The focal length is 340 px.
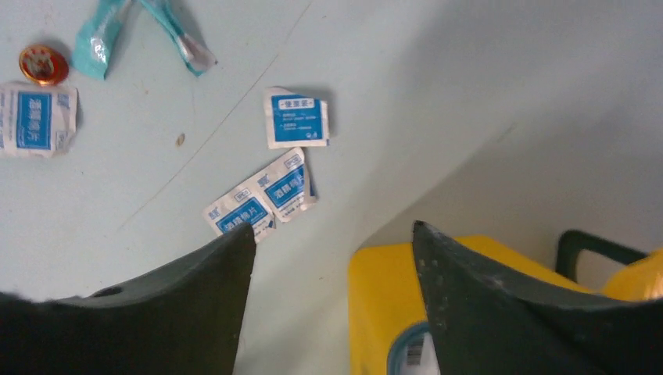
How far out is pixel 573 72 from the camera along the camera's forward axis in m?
0.31

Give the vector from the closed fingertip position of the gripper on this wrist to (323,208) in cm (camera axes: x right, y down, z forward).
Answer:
(-0.9, 0.0, 14.2)

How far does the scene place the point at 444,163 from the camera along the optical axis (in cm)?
30.3

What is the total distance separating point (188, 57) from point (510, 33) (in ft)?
0.86

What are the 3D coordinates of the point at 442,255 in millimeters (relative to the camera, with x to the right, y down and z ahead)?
(33, 21, 104)

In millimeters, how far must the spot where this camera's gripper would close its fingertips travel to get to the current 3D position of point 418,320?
89

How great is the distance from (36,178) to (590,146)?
48.1cm

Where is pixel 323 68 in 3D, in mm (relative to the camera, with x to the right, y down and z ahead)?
(-9, -95, 265)

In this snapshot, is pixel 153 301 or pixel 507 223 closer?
pixel 153 301

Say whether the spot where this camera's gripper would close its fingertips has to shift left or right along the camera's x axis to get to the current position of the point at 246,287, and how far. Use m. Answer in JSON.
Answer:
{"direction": "left", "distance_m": 0.033}

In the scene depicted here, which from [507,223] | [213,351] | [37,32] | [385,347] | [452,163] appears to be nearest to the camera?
[213,351]

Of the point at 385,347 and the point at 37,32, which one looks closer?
the point at 385,347

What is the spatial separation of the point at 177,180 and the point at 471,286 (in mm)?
242

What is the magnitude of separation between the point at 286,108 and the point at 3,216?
22.4 cm

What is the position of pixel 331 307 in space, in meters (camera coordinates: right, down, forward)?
(-0.003, 0.111, 0.315)

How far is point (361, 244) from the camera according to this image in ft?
1.00

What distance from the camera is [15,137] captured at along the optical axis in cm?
23.0

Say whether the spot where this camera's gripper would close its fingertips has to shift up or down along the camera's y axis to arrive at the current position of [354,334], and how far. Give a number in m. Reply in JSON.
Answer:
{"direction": "down", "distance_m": 0.112}

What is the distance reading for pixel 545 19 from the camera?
29.1cm

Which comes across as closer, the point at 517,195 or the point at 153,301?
the point at 153,301

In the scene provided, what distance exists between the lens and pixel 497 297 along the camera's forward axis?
0.07 meters

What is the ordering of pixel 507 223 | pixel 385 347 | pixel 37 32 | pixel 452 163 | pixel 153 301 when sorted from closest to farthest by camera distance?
pixel 153 301
pixel 385 347
pixel 37 32
pixel 452 163
pixel 507 223

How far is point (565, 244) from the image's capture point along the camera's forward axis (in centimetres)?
33.4

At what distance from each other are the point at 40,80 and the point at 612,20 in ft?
1.53

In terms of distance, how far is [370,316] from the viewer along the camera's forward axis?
224 mm

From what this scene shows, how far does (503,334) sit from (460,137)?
0.26 m

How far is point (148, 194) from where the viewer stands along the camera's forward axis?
0.860 ft
